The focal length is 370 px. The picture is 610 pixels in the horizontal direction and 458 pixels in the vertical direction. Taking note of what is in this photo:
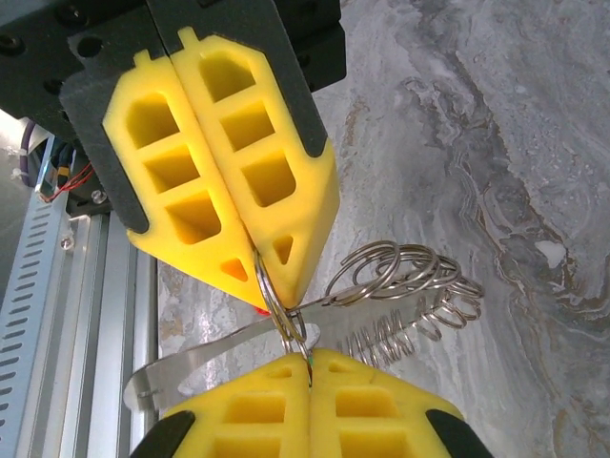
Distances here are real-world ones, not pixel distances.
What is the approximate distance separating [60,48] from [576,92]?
1.341 feet

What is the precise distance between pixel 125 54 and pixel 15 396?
0.295m

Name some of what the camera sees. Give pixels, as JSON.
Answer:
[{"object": "flat metal strip", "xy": [180, 373]}]

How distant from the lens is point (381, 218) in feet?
0.985

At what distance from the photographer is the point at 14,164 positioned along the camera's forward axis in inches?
16.11

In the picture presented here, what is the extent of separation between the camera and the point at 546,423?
0.209m

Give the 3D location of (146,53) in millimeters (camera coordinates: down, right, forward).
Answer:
(-40, -36, 84)

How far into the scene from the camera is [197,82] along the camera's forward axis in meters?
0.081

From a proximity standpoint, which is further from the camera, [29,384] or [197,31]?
[29,384]

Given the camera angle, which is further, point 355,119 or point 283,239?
point 355,119

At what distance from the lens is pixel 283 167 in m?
0.087

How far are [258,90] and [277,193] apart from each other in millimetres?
25

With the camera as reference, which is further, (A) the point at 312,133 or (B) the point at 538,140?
(B) the point at 538,140

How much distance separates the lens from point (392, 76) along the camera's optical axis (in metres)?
0.394

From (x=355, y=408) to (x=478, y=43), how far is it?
1.457 feet

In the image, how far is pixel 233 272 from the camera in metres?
0.087

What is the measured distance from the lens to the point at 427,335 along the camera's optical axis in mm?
246

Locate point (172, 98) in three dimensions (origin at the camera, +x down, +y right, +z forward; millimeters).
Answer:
(-29, -30, 82)
